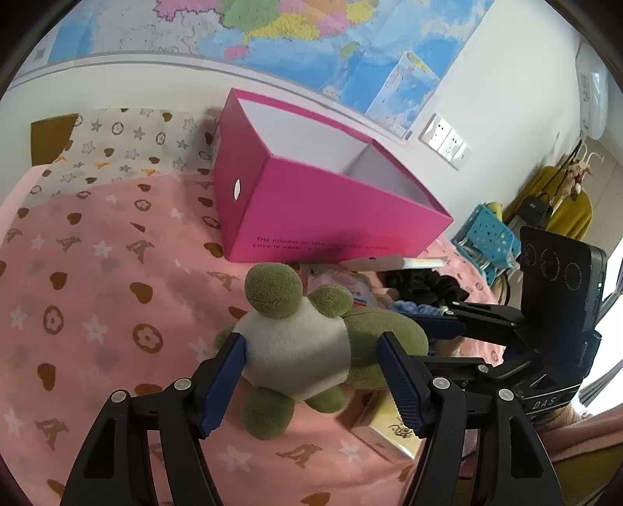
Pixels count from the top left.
The point at <497, 211> farther than the point at <331, 429> by? Reply in plain English.

With the point at <331, 429> set to zero depth, the point at <497, 211> sits at 64.4 centimeters.

The point at <472, 241> farther than the point at <292, 166> by? Reply in plain English.

With the point at <292, 166> set to zero depth, the point at <472, 241> sits at 73.6 centimeters.

Give the depth of the point at <110, 335> relative to the camera. Reply in plain English.

Looking through the camera, the point at <110, 335> is about 11.1 centimeters away.

What is the direct line distance between the point at <292, 166> and the point at <219, 442>? Reply in plain English.

The point at <292, 166> and the point at <219, 442> sit about 18.0 centimeters from each other.

Find the depth of the point at <219, 442>. Reply in plain English.

The scene depth at the point at <219, 442> is 10.6 centimeters.

What's the camera's distance to the point at <264, 382>? Reply in plain English.

The camera is separated from the point at <264, 382> by 11.6 centimeters.

How long would a straight line from the point at <264, 382> to the point at <472, 241> be? Reply in plain English.

The vector from the point at <264, 382> to the point at <472, 241> has a length of 108.4 centimeters.

